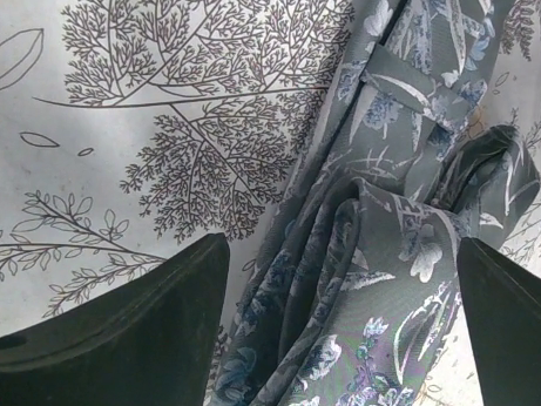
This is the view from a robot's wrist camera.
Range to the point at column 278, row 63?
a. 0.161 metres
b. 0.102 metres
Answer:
a.
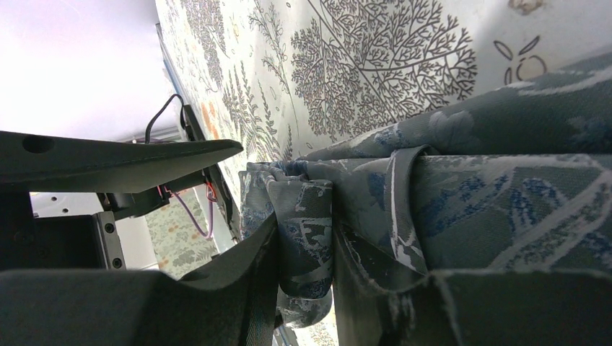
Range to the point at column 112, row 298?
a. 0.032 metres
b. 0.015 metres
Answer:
a.
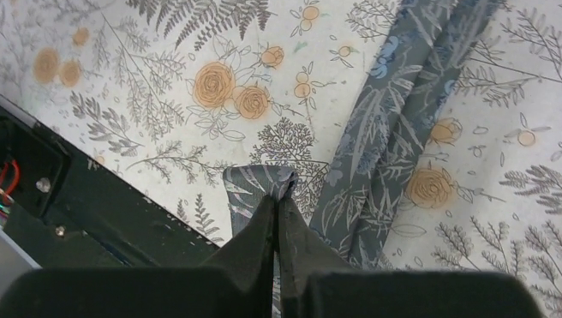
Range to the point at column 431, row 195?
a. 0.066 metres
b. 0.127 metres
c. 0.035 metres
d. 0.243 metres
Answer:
d.
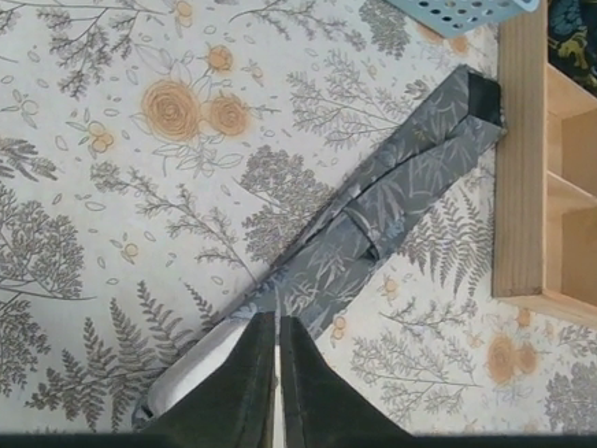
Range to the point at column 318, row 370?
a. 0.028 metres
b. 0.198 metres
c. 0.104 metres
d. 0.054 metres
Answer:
c.
